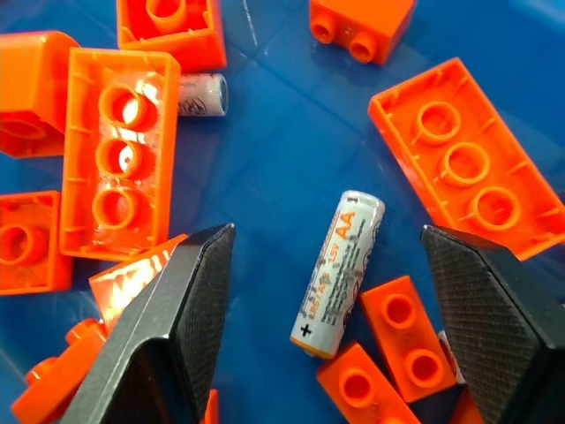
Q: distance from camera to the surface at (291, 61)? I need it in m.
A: 0.135 m
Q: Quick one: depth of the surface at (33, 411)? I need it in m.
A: 0.091 m
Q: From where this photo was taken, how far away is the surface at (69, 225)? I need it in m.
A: 0.106 m
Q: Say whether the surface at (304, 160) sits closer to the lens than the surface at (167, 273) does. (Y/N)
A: N
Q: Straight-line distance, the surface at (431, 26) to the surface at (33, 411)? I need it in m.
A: 0.179 m
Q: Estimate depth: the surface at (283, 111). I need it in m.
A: 0.131 m
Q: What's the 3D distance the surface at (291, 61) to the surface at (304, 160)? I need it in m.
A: 0.041 m
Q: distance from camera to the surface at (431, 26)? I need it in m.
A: 0.132 m
